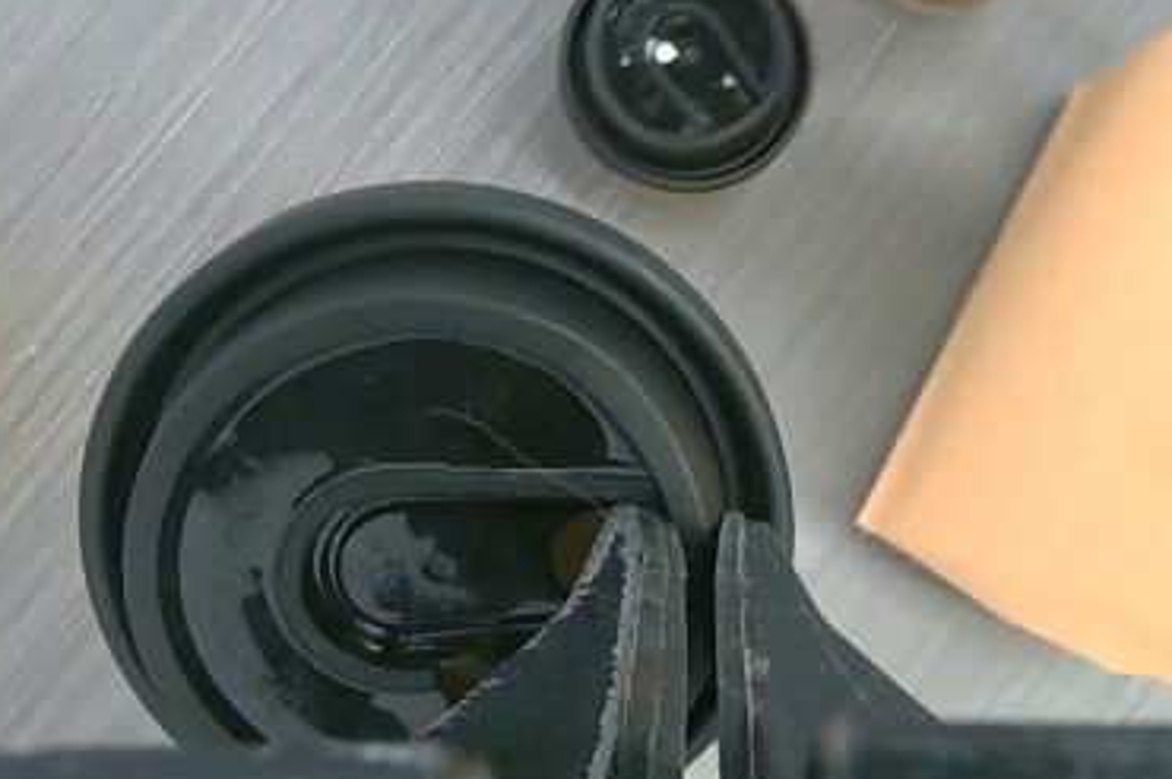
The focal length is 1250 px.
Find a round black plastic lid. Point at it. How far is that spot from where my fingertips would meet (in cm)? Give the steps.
Where the fingertips would meet: pixel (693, 530), depth ≈ 14.9 cm
Round black plastic lid: pixel (372, 435), depth ≈ 14.5 cm
Forward = object depth - fingertip depth = 14.5 - 14.9 = -0.4 cm
Right of the fingertips ≈ -3.7 cm
Down from the fingertips ≈ -1.1 cm
Straight-line distance = √(forward² + right² + down²) = √((-0.4)² + (-3.7)² + (-1.1)²) = 3.9 cm
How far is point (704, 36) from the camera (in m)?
0.425
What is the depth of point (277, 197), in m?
0.513
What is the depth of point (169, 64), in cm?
51.4
